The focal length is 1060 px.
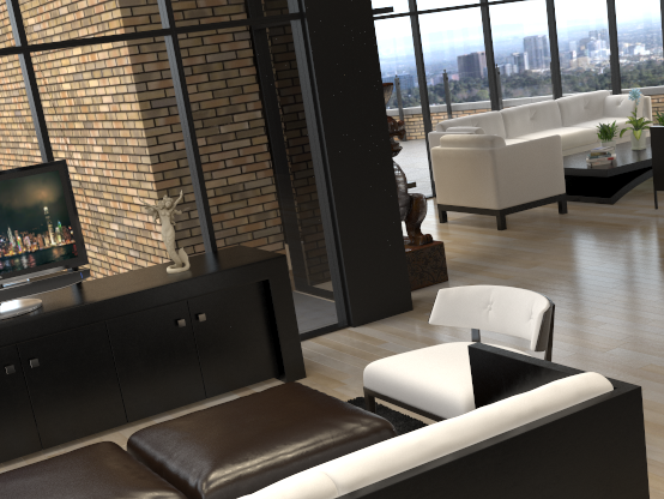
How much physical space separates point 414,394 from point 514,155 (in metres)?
5.55

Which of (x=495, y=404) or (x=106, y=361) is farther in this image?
(x=106, y=361)

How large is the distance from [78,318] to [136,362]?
44 cm

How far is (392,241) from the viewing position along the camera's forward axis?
283 inches

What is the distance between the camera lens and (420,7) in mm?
11951

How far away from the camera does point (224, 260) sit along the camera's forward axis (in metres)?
6.12

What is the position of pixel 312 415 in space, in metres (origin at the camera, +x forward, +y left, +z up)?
(4.07, 0.08, -0.64)

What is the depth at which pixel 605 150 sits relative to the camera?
33.8 feet

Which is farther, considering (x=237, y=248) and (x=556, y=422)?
(x=237, y=248)

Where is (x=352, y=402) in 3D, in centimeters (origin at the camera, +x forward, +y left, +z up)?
(556, -11, -81)

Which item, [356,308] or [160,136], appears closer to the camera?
[160,136]

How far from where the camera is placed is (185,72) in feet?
21.3

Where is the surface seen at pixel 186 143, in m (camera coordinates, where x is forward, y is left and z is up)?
(6.54, 0.87, 0.63)

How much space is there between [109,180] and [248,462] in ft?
9.75

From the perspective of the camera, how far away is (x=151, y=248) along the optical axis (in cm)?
648

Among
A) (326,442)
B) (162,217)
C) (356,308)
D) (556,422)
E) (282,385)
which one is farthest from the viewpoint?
(356,308)

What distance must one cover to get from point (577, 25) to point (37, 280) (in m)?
9.15

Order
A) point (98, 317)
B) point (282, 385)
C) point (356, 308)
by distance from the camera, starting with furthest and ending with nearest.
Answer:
1. point (356, 308)
2. point (98, 317)
3. point (282, 385)

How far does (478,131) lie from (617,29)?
129 inches

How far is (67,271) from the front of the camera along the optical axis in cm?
581

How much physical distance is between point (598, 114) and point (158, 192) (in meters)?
7.81

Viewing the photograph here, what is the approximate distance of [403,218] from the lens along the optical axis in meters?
8.06

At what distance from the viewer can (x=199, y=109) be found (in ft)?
21.5
